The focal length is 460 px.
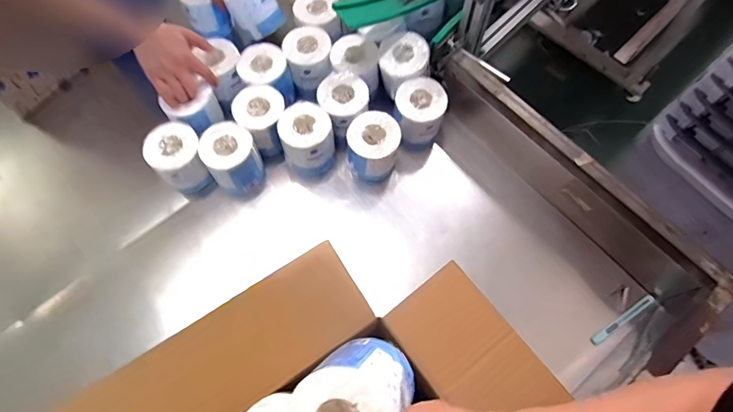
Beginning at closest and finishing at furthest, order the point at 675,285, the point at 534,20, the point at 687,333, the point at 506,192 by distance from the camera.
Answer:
1. the point at 687,333
2. the point at 675,285
3. the point at 506,192
4. the point at 534,20

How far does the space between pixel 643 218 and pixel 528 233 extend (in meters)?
0.295

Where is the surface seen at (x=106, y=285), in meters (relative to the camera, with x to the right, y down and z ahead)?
(-0.481, 0.147, 0.841)

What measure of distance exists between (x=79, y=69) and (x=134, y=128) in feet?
0.562

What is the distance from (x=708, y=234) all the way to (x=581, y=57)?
3.895 ft

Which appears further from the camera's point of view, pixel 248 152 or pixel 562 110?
pixel 562 110

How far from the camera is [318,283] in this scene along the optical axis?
0.748 meters

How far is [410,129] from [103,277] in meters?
0.646

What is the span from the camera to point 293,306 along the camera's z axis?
2.402ft

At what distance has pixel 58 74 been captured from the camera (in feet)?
3.311

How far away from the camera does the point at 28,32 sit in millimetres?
942

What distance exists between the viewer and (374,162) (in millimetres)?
836

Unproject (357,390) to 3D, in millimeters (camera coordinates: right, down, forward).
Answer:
(-8, 157, 387)

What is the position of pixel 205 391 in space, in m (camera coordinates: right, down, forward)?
(-0.224, 0.258, 0.634)

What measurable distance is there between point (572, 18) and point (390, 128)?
6.281 ft

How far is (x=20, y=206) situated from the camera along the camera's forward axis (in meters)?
0.950

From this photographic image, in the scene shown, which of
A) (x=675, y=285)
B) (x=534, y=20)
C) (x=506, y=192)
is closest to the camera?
(x=675, y=285)

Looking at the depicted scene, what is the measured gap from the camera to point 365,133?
84.5 centimetres

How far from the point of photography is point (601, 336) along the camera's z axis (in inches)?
32.01

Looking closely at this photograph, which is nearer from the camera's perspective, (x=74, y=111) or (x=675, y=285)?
(x=675, y=285)

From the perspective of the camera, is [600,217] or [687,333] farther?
[600,217]

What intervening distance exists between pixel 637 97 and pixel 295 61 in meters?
1.759

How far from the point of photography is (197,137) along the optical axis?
0.856 m
